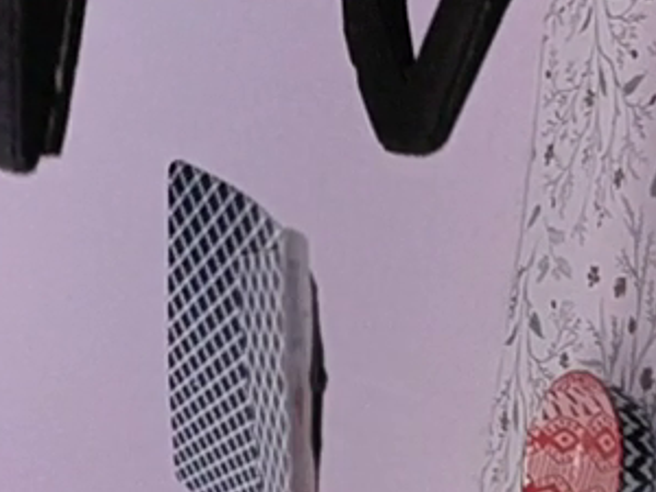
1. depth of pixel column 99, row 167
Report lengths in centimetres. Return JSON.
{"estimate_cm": 60.3}
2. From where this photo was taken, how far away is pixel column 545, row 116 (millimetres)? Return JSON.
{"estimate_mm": 647}
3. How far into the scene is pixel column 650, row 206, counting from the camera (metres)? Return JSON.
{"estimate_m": 0.466}
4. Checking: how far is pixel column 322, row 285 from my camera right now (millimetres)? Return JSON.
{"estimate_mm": 637}
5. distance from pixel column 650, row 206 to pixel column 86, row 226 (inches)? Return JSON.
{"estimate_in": 17.2}
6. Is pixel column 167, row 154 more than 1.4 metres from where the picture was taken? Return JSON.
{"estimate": false}
